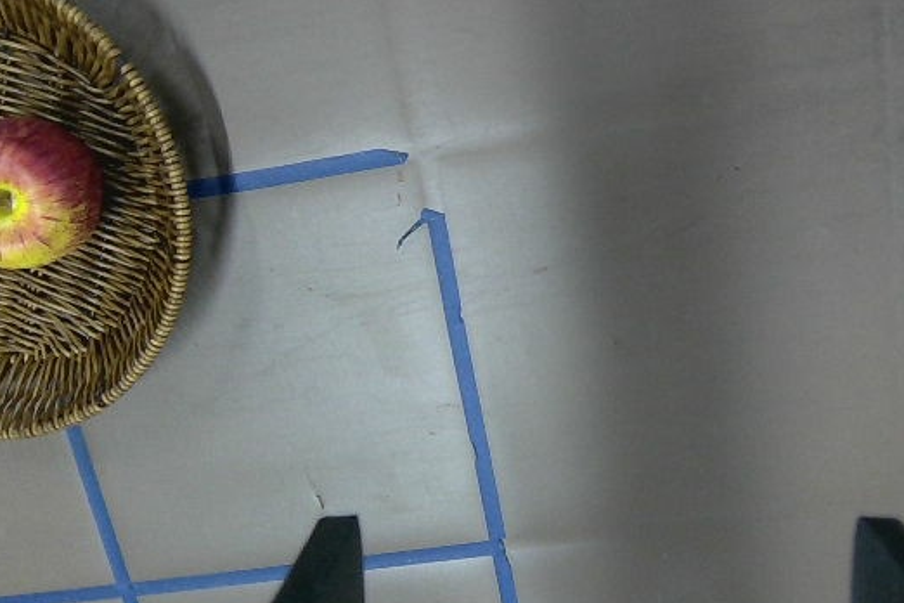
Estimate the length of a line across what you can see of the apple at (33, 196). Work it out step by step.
Physical size ≈ 7.0 cm
Edges: (33, 118), (33, 265)
Apparent size = 265 - 118 = 147 px
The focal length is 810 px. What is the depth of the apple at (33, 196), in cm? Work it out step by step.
Distance from the camera = focal length × physical size / apparent size = 810 × 7.0 / 147 = 38.6 cm
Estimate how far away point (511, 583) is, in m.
0.481
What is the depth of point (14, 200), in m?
0.373
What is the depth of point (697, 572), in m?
0.476
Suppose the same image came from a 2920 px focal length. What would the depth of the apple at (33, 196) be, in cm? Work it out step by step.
Distance from the camera = focal length × physical size / apparent size = 2920 × 7.0 / 147 = 139.0 cm
